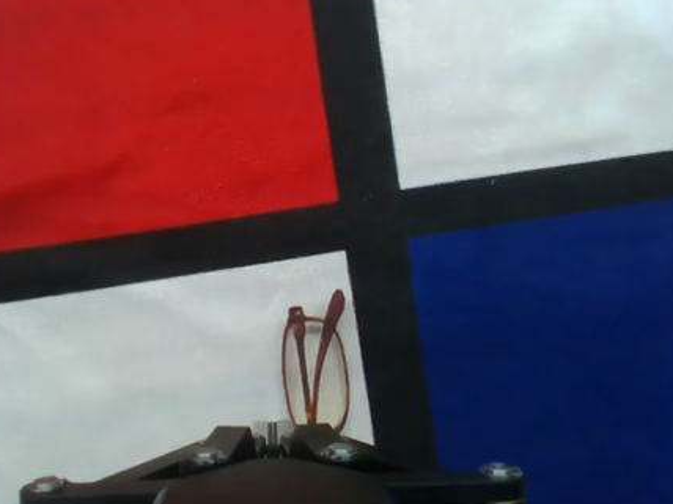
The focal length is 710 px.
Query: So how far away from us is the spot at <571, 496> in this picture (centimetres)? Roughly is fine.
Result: approx. 32 centimetres
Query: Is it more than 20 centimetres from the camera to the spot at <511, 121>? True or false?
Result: true
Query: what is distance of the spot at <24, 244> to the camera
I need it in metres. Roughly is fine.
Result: approx. 0.28 metres
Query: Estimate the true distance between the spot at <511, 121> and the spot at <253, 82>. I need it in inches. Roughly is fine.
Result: approx. 4 inches
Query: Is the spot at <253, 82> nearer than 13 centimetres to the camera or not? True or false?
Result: false
